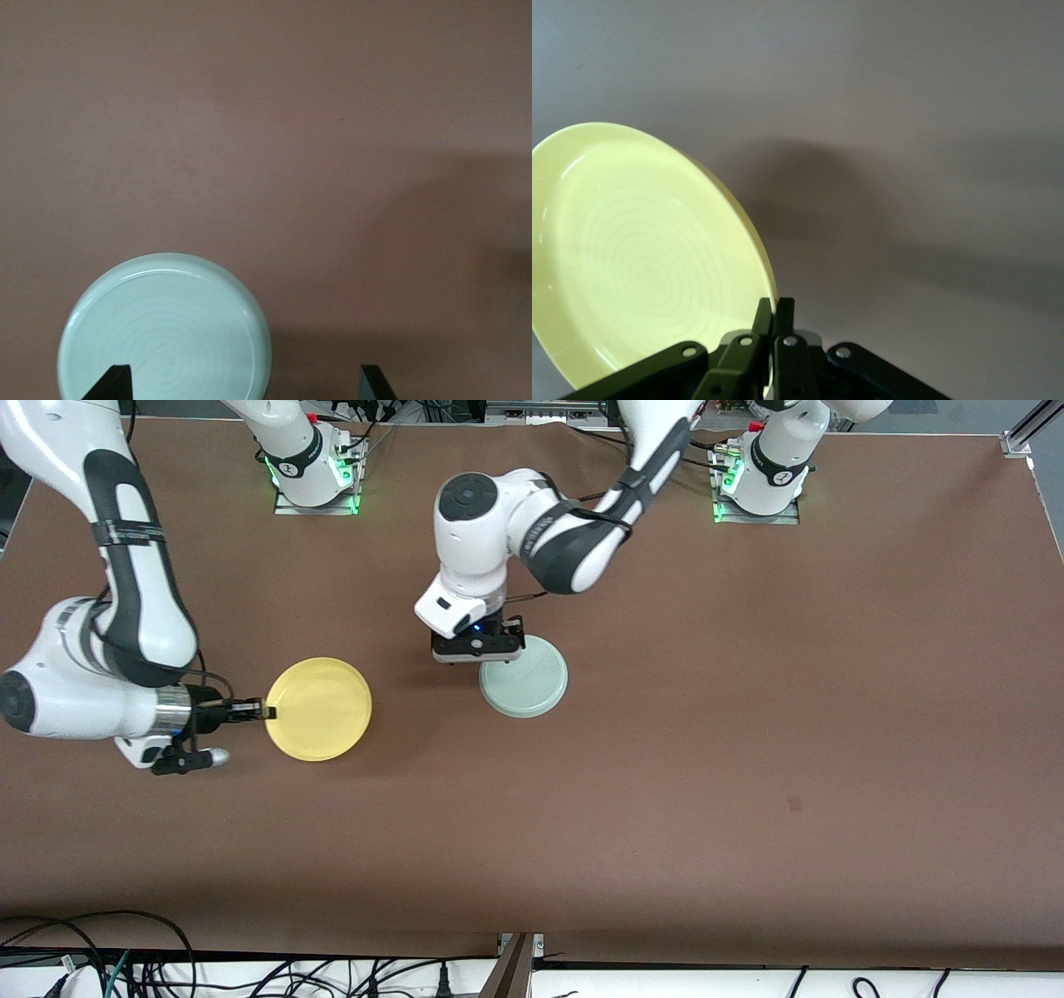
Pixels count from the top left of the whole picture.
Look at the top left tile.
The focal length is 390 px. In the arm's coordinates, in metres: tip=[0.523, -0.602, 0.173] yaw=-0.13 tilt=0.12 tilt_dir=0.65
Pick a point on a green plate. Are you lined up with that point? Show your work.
Green plate: pixel (163, 353)
Where the gripper would land: (241, 300)
Error right in the picture: about -0.064 m
Error up in the picture: about -0.041 m
Picture right, in the arm's axes = (cos(yaw), sin(yaw)) = (cos(-0.13), sin(-0.13)) = (0.992, -0.130)
Picture up, in the arm's axes = (-sin(yaw), cos(yaw)) = (0.130, 0.992)
Move = error right * picture right + error up * picture up = -0.064 * (0.992, -0.130) + (-0.041) * (0.130, 0.992) = (-0.069, -0.032) m
Goal = tip + move = (0.523, -0.602) + (-0.069, -0.032) = (0.454, -0.634) m
Distance to move = sqrt((-0.069)^2 + (-0.032)^2) = 0.076 m
Lined up (within 0.02 m)? 0.076 >= 0.02, so no
